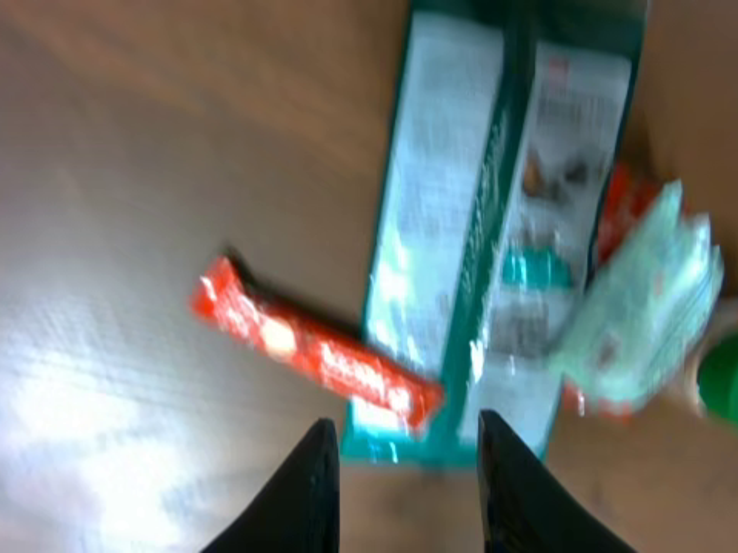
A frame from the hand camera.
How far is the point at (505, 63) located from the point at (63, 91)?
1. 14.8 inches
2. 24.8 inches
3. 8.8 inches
3
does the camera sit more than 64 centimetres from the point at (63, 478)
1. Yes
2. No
2
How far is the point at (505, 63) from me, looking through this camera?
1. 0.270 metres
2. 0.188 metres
1
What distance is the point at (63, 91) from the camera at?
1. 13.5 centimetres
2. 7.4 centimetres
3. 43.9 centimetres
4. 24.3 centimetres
4
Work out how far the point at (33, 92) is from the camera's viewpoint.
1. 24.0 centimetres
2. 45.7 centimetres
1
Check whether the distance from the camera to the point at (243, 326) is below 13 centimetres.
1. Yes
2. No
2
